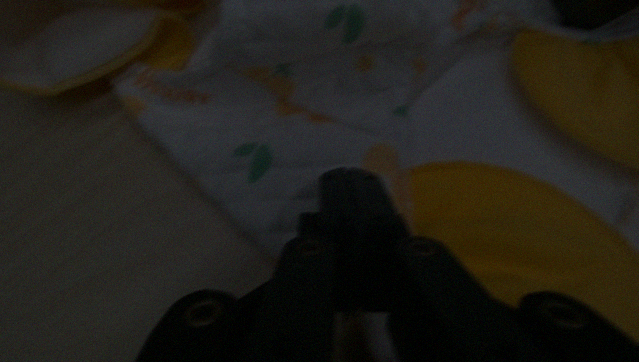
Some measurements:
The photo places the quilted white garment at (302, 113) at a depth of 11.3 cm.
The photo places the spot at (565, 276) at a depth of 9.1 cm.
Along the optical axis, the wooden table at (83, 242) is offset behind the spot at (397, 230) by 3.2 cm.
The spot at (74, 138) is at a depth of 12.4 cm.
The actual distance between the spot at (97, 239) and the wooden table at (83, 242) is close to 0.4 cm.
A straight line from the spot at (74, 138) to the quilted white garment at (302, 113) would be 8.9 cm long.
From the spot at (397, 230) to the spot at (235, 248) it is 5.6 cm.
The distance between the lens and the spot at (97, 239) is 10.9 cm.
